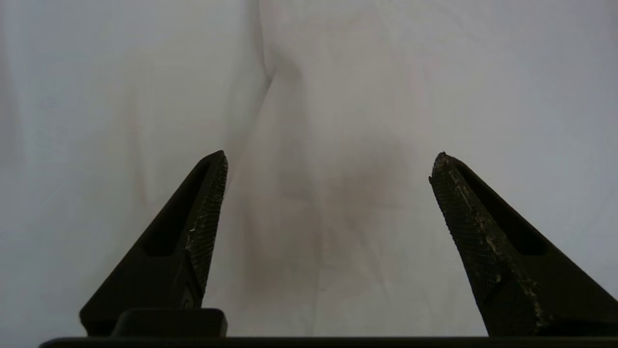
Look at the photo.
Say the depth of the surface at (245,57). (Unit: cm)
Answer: 18.8 cm
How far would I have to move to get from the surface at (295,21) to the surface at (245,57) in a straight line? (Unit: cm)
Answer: 3.7 cm
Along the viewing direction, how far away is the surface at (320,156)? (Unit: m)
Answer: 0.171 m
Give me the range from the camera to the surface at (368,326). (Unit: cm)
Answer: 20.1 cm
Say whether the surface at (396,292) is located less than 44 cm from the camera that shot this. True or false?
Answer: true
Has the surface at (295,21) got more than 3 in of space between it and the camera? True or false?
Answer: true
